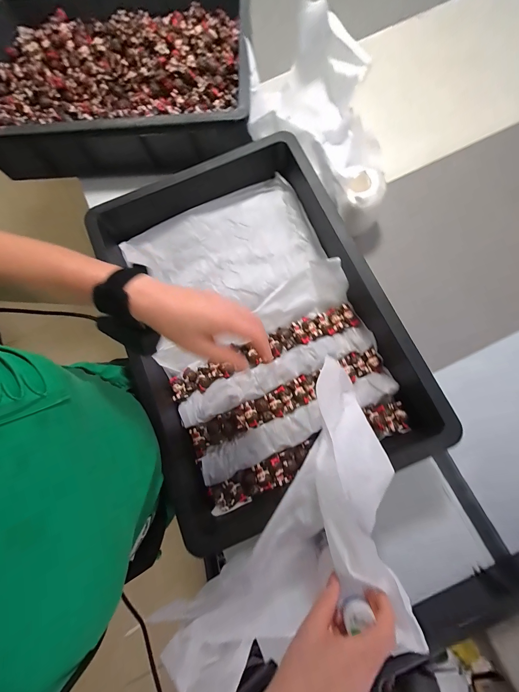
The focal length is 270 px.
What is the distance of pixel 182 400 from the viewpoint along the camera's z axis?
48.7cm

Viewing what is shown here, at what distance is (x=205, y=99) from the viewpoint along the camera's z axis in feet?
1.97

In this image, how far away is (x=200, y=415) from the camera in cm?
47.0

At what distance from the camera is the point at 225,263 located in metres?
0.53

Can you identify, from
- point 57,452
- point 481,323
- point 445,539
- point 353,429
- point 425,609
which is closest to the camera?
point 57,452

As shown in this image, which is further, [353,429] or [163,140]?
[163,140]

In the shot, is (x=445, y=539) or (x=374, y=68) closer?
(x=445, y=539)

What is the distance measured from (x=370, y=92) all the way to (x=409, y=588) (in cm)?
97.7

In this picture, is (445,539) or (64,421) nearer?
(64,421)

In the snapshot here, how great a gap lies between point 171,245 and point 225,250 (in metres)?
0.12

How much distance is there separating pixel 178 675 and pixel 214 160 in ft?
2.63

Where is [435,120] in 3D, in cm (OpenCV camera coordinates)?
(39.4, -50.6, 61.5)

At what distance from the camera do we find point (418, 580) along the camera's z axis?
1.480 feet

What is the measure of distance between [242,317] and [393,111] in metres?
0.68

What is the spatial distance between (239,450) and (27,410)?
32.5 cm

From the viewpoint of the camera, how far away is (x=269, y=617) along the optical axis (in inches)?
15.78

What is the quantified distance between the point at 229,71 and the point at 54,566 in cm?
85.2

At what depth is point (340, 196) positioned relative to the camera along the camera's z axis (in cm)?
46.7

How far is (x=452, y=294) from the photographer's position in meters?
0.56

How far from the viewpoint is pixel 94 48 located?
620mm

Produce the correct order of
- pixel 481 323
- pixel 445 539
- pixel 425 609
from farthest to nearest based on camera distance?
pixel 481 323
pixel 445 539
pixel 425 609

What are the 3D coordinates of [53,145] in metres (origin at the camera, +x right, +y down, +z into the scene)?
(-0.422, -0.411, 0.560)

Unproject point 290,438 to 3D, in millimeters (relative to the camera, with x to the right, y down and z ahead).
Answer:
(51, 154, 455)
